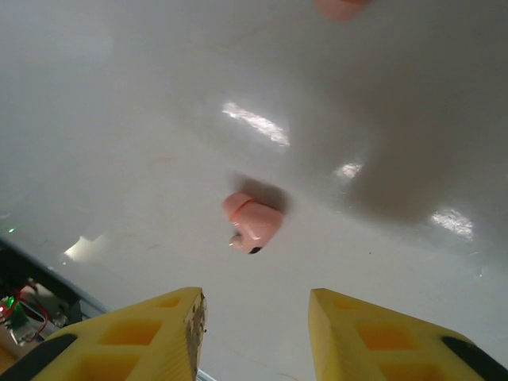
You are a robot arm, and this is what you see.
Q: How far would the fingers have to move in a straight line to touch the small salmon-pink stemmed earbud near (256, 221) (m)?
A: That's about 0.029 meters.
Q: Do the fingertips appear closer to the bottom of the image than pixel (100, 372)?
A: No.
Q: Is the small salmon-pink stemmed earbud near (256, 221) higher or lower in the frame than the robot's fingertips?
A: The small salmon-pink stemmed earbud near (256, 221) is higher in the frame.
